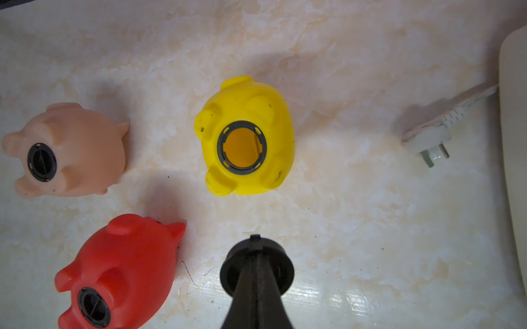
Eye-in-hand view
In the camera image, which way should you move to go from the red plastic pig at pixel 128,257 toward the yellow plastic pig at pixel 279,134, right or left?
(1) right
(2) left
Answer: 1
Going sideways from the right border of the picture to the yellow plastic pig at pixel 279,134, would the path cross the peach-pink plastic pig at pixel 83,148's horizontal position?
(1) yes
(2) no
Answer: 2
